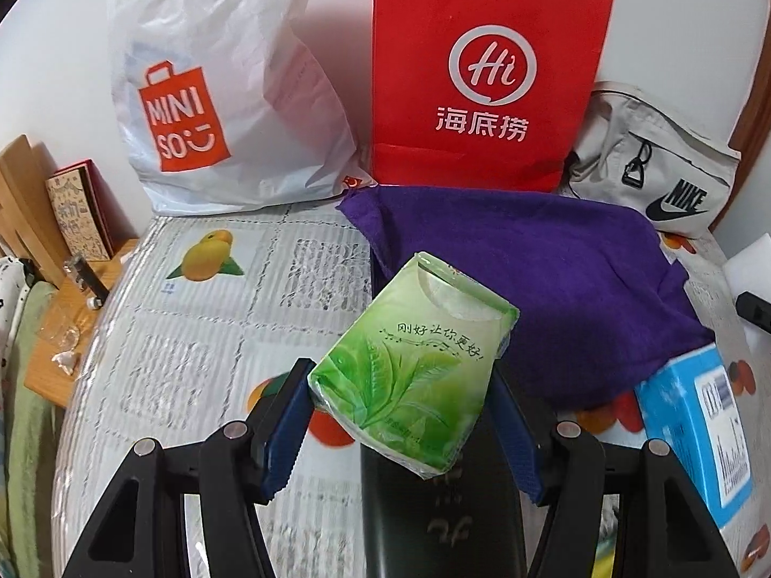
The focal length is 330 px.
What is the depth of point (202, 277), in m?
0.268
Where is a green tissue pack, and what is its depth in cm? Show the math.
Position in the image: (405, 378)
Edge pixels: (354, 323), (484, 401)
Apparent size = sqrt((484 - 354)**2 + (401 - 323)**2) = 152 px
True size ~ 5.0 cm
Depth = focal length * true size / apparent size = 330 * 5.0 / 152 = 10.9 cm
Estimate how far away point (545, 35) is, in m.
0.220
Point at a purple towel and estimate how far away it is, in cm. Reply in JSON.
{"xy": [604, 306], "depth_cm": 27.7}
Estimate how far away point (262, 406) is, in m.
0.082
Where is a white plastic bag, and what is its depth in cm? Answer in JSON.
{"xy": [232, 117], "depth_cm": 21.0}
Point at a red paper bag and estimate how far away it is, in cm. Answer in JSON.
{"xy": [488, 45], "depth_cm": 23.6}
